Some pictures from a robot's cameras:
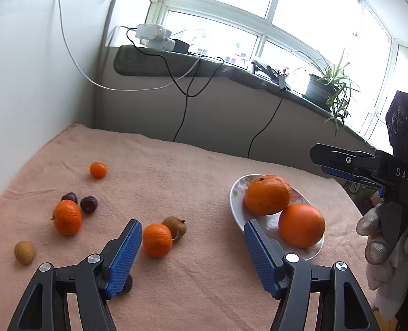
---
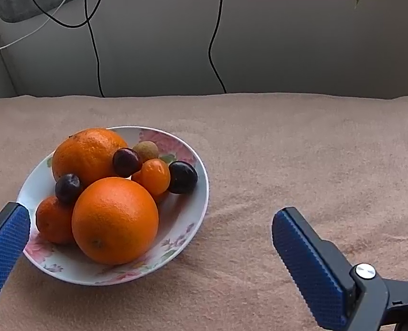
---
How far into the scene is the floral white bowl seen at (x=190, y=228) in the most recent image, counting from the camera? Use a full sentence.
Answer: Looking through the camera, the floral white bowl seen at (x=190, y=228) in the most recent image is about 8.7 in away.
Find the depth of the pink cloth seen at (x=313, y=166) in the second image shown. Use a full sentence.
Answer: Measured from the camera, the pink cloth seen at (x=313, y=166) in the second image shown is 11.7 in away.
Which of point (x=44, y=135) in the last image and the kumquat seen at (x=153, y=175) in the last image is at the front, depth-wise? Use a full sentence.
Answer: Comparing point (x=44, y=135) in the last image and the kumquat seen at (x=153, y=175) in the last image, the smaller distance from the camera belongs to the kumquat seen at (x=153, y=175) in the last image.
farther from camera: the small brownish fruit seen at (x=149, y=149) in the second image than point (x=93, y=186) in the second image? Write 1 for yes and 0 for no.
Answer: 1
